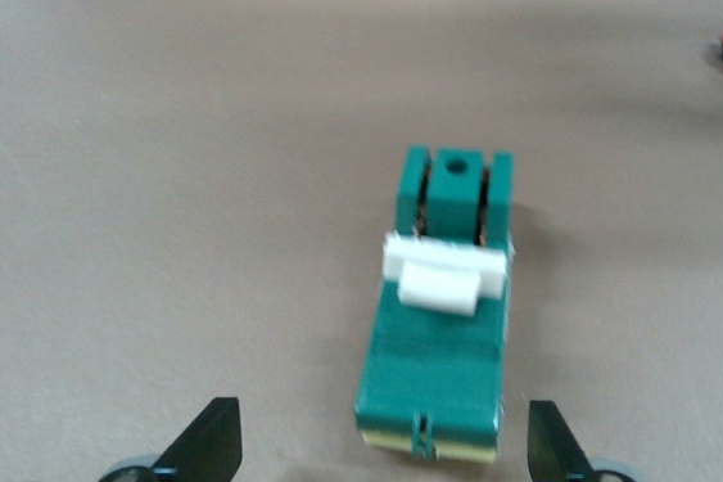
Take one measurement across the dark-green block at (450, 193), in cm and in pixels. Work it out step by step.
Physical span ~ 1.9 cm
Edge pixels: (427, 191), (480, 196)
Apparent span = sqrt((480 - 427)**2 + (196 - 191)**2) = 53 px
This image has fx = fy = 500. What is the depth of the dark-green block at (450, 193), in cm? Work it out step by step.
Distance from the camera = focal length * physical span / apparent span = 500 * 1.9 / 53 = 17.9 cm
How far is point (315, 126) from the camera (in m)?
0.284
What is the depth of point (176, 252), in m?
0.229
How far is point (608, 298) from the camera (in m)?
0.201
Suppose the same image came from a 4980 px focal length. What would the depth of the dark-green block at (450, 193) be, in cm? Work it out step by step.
Distance from the camera = focal length * physical span / apparent span = 4980 * 1.9 / 53 = 178.5 cm
